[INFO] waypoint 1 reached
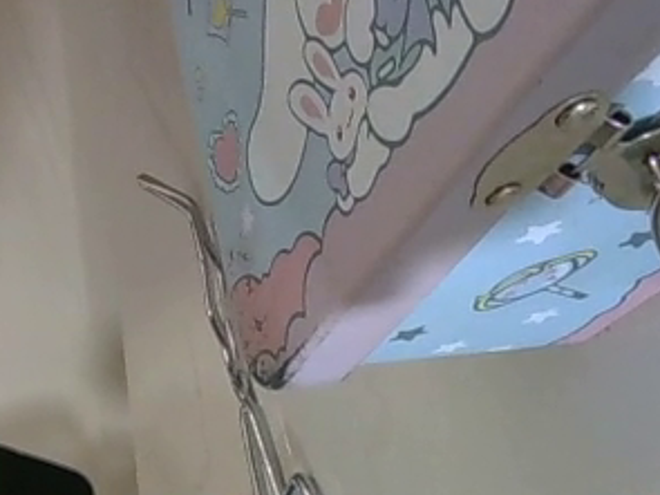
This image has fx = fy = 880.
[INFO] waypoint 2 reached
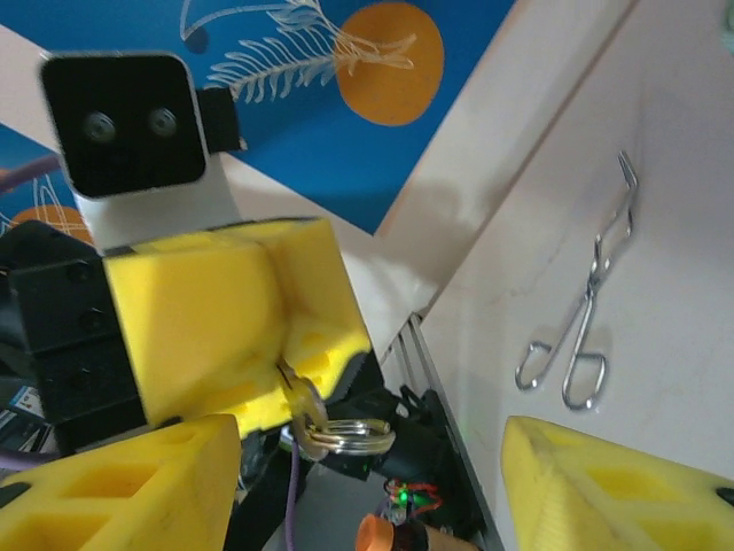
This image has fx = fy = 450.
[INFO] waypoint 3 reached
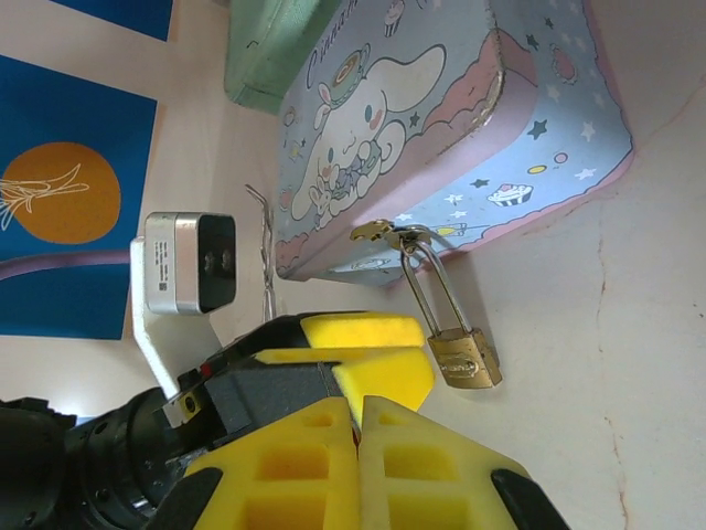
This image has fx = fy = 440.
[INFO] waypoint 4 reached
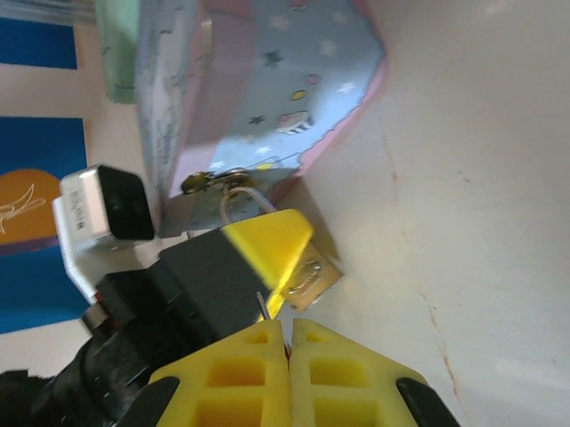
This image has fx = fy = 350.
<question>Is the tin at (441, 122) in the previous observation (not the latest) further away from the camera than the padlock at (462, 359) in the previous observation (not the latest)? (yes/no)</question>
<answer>No.</answer>
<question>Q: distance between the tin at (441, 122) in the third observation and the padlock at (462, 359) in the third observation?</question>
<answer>I'd say 4.2 inches.</answer>
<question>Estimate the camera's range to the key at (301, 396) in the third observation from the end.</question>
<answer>I'd say 4.1 inches.</answer>
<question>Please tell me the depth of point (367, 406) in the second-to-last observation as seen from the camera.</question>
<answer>Approximately 3.4 inches.</answer>
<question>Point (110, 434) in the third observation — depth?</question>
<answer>Maybe 7.5 inches.</answer>
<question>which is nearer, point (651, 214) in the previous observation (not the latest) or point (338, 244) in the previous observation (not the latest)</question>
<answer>Point (651, 214) in the previous observation (not the latest), I think.</answer>
